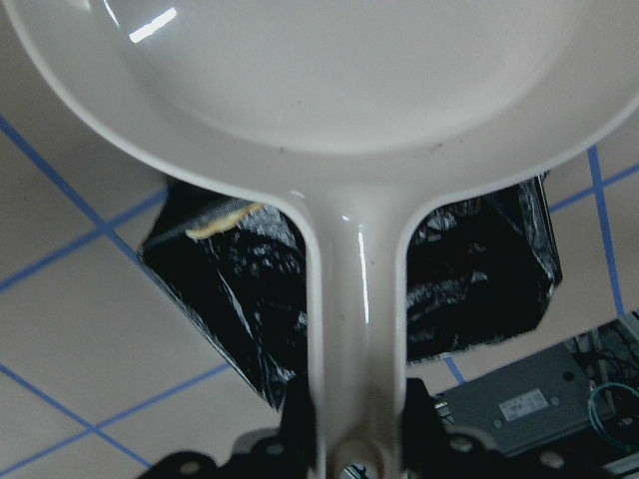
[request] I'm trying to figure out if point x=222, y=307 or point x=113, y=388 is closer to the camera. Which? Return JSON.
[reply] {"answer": "point x=222, y=307"}
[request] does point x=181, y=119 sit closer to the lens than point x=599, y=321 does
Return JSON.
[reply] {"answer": true}
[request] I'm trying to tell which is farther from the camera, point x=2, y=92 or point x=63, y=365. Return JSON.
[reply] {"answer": "point x=63, y=365"}
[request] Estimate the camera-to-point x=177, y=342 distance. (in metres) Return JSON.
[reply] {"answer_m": 0.563}
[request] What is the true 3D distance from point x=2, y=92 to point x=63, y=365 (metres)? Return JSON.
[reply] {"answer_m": 0.329}
